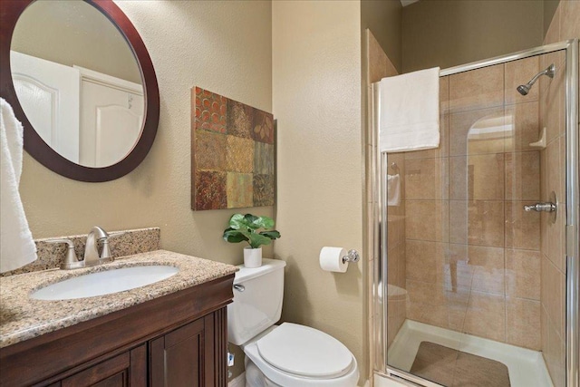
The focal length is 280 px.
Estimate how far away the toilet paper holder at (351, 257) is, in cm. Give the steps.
Edges: (342, 257), (359, 257)
Actual size ≈ 10.1 cm
Apparent size = 359 − 342 = 17 px
Depth = focal length × actual size / apparent size = 280 × 10.1 / 17 = 166.4 cm
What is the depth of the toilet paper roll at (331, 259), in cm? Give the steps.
Edges: (319, 263), (348, 263)
Actual size ≈ 16.5 cm
Apparent size = 348 − 319 = 29 px
Depth = focal length × actual size / apparent size = 280 × 16.5 / 29 = 159.3 cm
